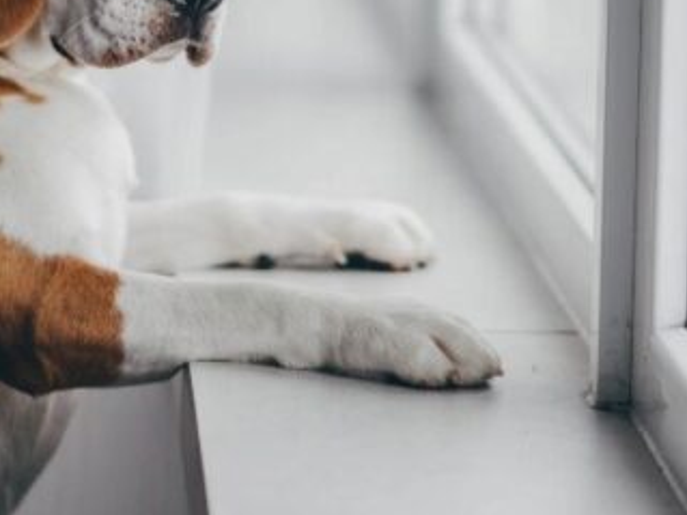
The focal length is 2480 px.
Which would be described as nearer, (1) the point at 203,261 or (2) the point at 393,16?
(1) the point at 203,261

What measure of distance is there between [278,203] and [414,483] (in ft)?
1.65

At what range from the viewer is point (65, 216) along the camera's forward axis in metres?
1.58

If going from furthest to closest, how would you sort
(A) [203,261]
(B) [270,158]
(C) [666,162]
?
(B) [270,158] → (A) [203,261] → (C) [666,162]

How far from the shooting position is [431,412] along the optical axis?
1.60 m

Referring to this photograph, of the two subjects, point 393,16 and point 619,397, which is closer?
point 619,397

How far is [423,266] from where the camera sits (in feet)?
6.49

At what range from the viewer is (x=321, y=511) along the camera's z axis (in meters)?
1.45

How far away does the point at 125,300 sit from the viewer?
5.24 ft

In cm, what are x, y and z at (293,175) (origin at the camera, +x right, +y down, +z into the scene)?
(-5, -8, 236)

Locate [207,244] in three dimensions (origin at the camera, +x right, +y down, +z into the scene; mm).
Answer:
(-104, -10, 1901)

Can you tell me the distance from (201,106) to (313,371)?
50 cm

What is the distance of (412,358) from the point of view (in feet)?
5.34

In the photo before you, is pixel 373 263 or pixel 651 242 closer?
pixel 651 242

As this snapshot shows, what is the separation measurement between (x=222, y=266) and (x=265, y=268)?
0.14 feet

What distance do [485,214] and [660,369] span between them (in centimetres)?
65

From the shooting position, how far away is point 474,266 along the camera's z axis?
6.55ft

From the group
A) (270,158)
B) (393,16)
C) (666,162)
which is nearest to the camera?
(666,162)

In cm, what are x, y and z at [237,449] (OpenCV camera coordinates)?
(-6, 12, 153)

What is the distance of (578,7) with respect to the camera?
88.0 inches

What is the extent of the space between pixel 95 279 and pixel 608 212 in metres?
0.33

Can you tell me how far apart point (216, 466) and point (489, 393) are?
224 mm

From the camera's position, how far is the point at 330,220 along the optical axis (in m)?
1.94
